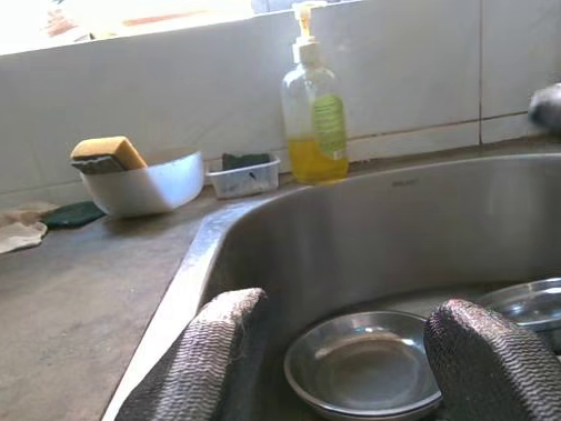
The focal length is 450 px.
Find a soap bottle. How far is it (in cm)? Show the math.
Position in the image: (312, 108)
Edges: (281, 96), (337, 90)
Span in pixels = √((337 - 281)² + (96 - 90)²) = 56 px
Real span ≈ 6.5 cm
Distance = focal length × real span / span in pixels = 450 × 6.5 / 56 = 52.2 cm
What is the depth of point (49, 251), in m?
0.444
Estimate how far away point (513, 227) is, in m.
0.560
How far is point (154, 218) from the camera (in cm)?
49.6
